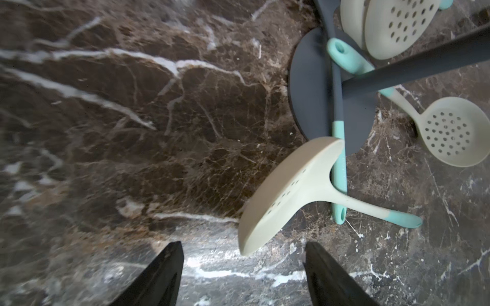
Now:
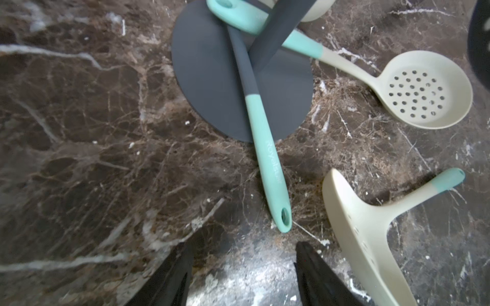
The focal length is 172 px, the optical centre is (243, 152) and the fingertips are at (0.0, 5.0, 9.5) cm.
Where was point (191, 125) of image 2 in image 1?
[293, 136]
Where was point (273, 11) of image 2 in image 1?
[379, 68]
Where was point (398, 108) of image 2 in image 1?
[430, 142]
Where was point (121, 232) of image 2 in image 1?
[248, 205]
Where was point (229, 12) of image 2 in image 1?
[342, 56]
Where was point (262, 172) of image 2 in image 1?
[335, 180]
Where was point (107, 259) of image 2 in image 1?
[240, 222]
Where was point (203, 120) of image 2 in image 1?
[301, 133]
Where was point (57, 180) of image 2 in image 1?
[217, 164]
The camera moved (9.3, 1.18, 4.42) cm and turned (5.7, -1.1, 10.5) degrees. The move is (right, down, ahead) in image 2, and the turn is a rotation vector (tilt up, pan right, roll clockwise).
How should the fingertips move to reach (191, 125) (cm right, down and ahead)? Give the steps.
Same point in image 1: (293, 136)
Lens distortion: small
With the camera's turn undone = (293, 136) rotated by (-5.7, 1.1, -10.5) degrees = (294, 144)
Parallax in x = 294 - 191 = 103 px
Pixels from centre = 294 - 243 = 51 px
Depth = (focal length * move right - pixels from centre * move ahead) / parallax = (172 * 9.3 - 51 * 4.42) / 103 = (1599.6 - 225.42) / 103 = 1374.18 / 103 = 13.3 cm
Right of the camera = (x - centre x) * depth / focal length = (191 - 243) * 13.3 / 172 = -4.0 cm
Down from the camera = (y - centre y) * depth / focal length = (125 - 152) * 13.3 / 172 = -2.1 cm
From the fingertips = (right, down, depth) - fingertips = (-4.0, -2.1, 13.3) - (0.0, 5.0, 9.5) = (-4.0, -7.1, 3.8) cm
Between the fingers? no
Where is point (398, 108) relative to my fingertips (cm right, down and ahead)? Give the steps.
Same point in image 1: (430, 142)
Lens distortion: small
With the camera's turn undone = (430, 142) rotated by (-5.7, 1.1, -10.5) degrees = (432, 124)
Parallax in x = 432 - 398 = 34 px
Pixels from centre = 432 - 243 = 189 px
Depth = (focal length * move right - pixels from centre * move ahead) / parallax = (172 * 9.3 - 189 * 4.42) / 34 = (1599.6 - 835.38) / 34 = 764.22 / 34 = 22.5 cm
Right of the camera ≈ 20.4 cm
Down from the camera ≈ -5.4 cm
From the fingertips = (right, down, depth) - fingertips = (20.4, -5.4, 22.5) - (0.0, 5.0, 9.5) = (20.4, -10.4, 13.0) cm
Between the fingers? no
